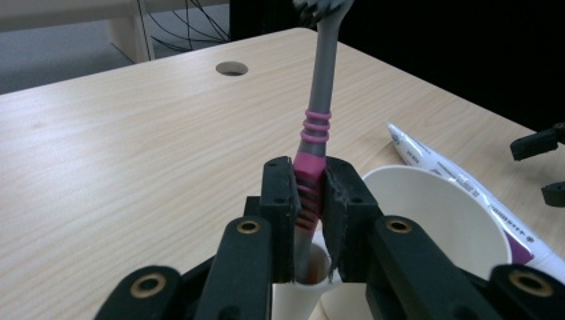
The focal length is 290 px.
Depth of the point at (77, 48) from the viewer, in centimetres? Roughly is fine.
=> It's about 186 cm away.
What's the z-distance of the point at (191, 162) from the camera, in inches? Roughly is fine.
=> Approximately 11 in.
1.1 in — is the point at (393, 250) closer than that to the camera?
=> No.
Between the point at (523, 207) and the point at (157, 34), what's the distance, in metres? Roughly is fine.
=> Looks like 2.26 m.
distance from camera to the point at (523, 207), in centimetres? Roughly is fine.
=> Roughly 30 cm from the viewpoint.
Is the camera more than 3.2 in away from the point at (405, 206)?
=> Yes.
